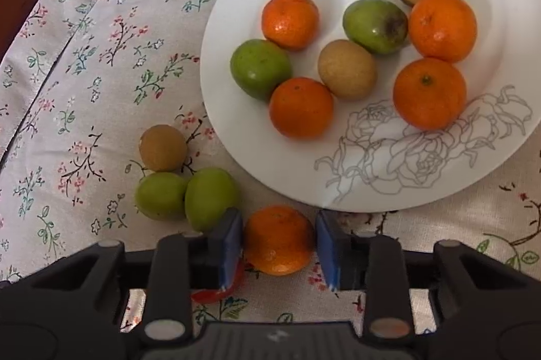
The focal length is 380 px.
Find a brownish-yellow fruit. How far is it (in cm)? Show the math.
Position in the image: (348, 73)
Edges: (347, 40), (347, 100)
Apparent size = 100 - 40 = 60 px
True size ≈ 2.8 cm
Distance from the camera = focal length × true size / apparent size = 380 × 2.8 / 60 = 17.7 cm
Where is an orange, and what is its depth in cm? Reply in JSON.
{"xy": [428, 90], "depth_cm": 14.6}
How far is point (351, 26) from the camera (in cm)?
17.9
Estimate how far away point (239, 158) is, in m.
0.20
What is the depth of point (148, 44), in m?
0.29
